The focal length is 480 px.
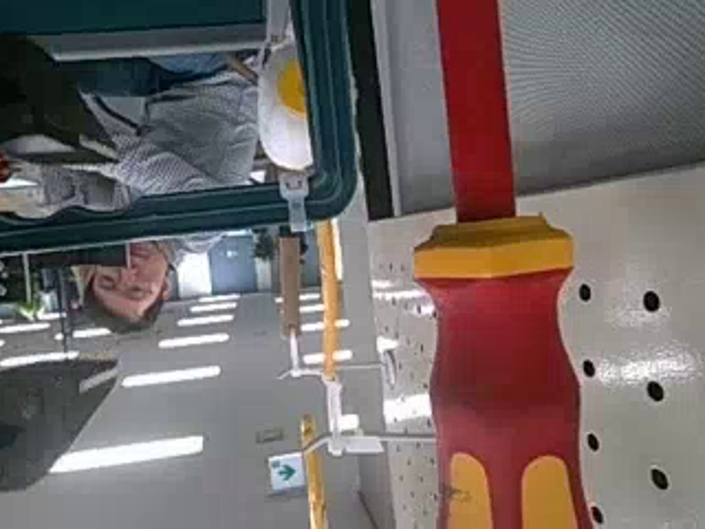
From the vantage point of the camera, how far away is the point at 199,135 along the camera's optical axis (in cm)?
115.8

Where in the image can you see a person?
(126, 283)

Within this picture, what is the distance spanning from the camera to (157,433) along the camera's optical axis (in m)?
3.19

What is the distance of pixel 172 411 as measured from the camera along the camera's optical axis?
129.55 inches

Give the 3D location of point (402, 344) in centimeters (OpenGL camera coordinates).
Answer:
(4.0, -6.7, -40.2)

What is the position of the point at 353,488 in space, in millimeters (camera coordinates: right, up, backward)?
(1, -1429, -3028)

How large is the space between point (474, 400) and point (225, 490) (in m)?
3.35

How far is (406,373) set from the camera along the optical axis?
0.40 m

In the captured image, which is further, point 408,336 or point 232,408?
point 232,408

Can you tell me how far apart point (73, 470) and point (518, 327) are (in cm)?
373.0

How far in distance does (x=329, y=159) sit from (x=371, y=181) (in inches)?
13.32

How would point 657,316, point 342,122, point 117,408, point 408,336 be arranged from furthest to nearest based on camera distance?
point 117,408, point 408,336, point 657,316, point 342,122

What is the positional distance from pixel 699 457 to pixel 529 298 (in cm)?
11.7

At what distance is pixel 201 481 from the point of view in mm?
3014

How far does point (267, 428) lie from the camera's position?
3255 mm

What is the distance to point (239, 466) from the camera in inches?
121.53

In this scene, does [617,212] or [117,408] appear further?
[117,408]

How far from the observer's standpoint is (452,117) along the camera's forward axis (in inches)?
3.10
